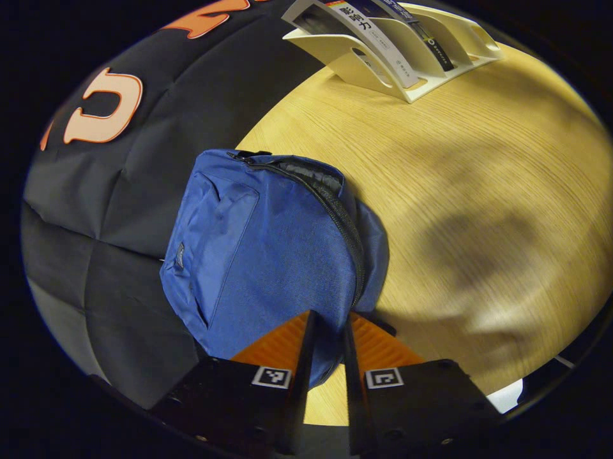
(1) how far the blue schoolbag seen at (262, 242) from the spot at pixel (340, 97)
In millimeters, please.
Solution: 311 mm
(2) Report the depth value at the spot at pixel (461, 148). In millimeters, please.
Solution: 133 mm
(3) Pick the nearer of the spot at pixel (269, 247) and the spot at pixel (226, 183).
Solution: The spot at pixel (269, 247)
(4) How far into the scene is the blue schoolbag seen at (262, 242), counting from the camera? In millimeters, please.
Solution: 193 mm
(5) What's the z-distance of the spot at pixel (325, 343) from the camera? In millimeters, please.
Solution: 128 mm
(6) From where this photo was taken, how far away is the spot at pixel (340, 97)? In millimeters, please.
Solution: 288 mm
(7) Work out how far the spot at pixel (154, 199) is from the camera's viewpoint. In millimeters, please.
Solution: 573 mm
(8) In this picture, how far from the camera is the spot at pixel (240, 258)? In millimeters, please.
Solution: 209 mm
